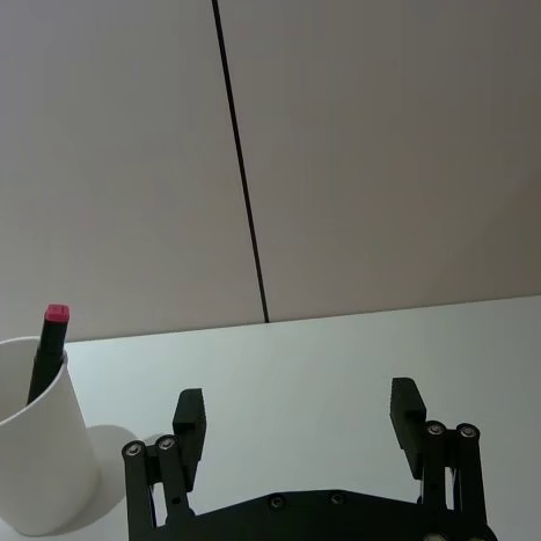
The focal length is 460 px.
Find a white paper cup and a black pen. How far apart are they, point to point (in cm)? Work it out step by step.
White paper cup: pixel (26, 457), depth ≈ 26.6 cm
Black pen: pixel (49, 358), depth ≈ 28.1 cm
Difference in the image plane ≈ 5.5 cm
Depth difference = 28.1 - 26.6 = 1.5 cm
Straight-line distance = √(difference in the image plane² + depth difference²) = √(5.5² + 1.5²) = 5.7 cm
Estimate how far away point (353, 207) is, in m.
0.431
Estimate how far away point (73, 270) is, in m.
0.456
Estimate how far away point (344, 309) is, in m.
0.490
